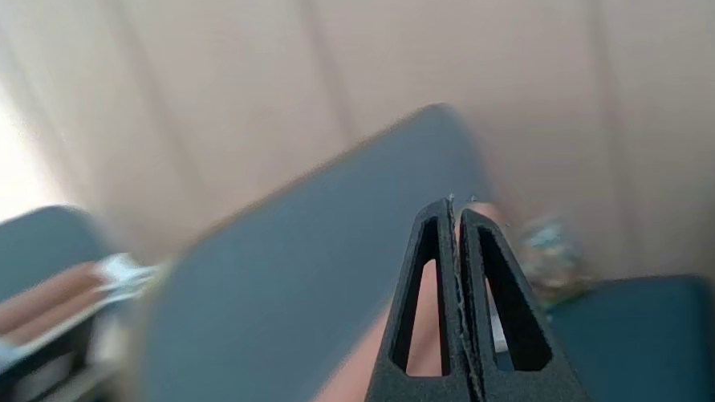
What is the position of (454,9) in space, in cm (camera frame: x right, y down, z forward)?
(24.3, -47.5, 132.6)

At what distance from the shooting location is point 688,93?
1.170m

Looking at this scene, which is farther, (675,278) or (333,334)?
(675,278)

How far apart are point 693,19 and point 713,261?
0.603 metres

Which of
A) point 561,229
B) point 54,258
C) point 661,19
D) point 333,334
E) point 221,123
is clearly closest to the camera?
point 333,334

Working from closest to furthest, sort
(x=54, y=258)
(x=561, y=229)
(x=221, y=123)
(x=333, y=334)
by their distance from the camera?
(x=333, y=334), (x=561, y=229), (x=221, y=123), (x=54, y=258)

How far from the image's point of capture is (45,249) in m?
2.108

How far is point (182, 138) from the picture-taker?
185.7 cm

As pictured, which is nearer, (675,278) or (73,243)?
(675,278)

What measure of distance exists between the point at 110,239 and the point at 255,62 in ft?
3.741

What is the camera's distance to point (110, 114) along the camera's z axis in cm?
196.6

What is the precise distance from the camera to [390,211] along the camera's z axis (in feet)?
3.319

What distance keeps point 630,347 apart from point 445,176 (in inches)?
22.38

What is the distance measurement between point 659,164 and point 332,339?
95.7cm

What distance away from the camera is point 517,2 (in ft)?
4.128

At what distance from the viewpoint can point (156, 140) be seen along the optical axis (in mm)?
1918

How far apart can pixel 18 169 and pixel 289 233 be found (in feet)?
6.716

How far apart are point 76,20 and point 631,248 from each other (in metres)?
1.878

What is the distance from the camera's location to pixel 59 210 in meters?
2.196

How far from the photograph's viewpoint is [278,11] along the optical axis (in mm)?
1509

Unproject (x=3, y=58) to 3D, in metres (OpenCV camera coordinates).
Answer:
(-1.304, -0.519, 2.091)

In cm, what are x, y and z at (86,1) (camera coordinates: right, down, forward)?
(-86.1, -63.3, 179.5)

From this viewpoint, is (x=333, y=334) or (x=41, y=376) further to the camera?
(x=41, y=376)
